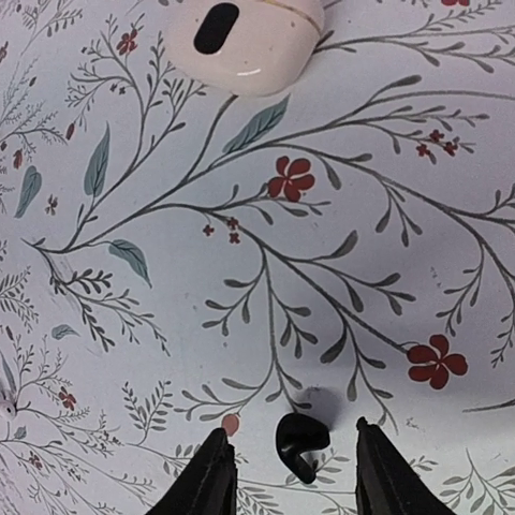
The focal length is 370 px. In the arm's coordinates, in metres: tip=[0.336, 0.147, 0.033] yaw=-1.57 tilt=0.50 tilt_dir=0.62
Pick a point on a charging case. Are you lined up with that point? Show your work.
Charging case: pixel (244, 47)
Going straight down, the gripper lands at: (318, 404)
Gap right in the image ~ -0.014 m
Gap up in the image ~ 0.114 m
Image right, in the arm's axes = (cos(yaw), sin(yaw)) = (cos(-1.57), sin(-1.57)) = (0.001, -1.000)
Image up, in the arm's axes = (-sin(yaw), cos(yaw)) = (1.000, 0.001)
Move = gap right * image right + gap up * image up = -0.014 * (0.001, -1.000) + 0.114 * (1.000, 0.001) = (0.114, 0.014) m
Goal = tip + move = (0.336, 0.147) + (0.114, 0.014) = (0.450, 0.161) m
Length of the move = sqrt(0.114**2 + 0.014**2) = 0.115 m
Lined up (within 0.02 m)? 0.115 >= 0.02, so no
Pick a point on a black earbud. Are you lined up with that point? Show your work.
Black earbud: pixel (302, 433)
Going straight down, the gripper lands at: (318, 404)
Gap right in the image ~ -0.005 m
Gap up in the image ~ -0.010 m
Image right, in the arm's axes = (cos(yaw), sin(yaw)) = (cos(-1.57), sin(-1.57)) = (0.001, -1.000)
Image up, in the arm's axes = (-sin(yaw), cos(yaw)) = (1.000, 0.001)
Move = gap right * image right + gap up * image up = -0.005 * (0.001, -1.000) + (-0.010) * (1.000, 0.001) = (-0.010, 0.005) m
Goal = tip + move = (0.336, 0.147) + (-0.010, 0.005) = (0.326, 0.152) m
Length of the move = sqrt((-0.010)**2 + 0.005**2) = 0.011 m
Lined up (within 0.02 m)? 0.011 < 0.02, so yes
